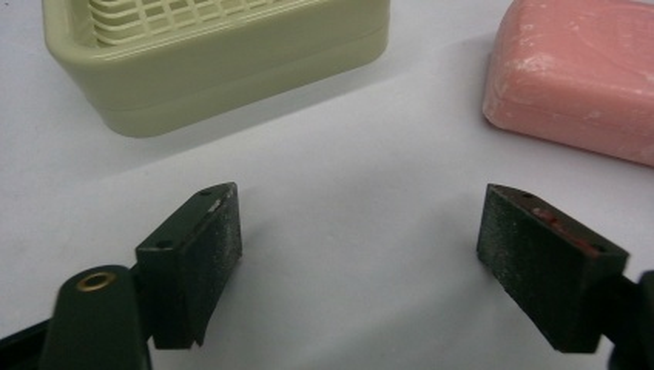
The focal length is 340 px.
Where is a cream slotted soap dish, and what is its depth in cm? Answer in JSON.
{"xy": [168, 60], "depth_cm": 10.4}
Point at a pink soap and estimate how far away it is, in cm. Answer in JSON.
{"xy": [571, 82], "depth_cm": 10.1}
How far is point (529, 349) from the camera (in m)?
0.09
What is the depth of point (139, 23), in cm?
12.9
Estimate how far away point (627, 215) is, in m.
0.11
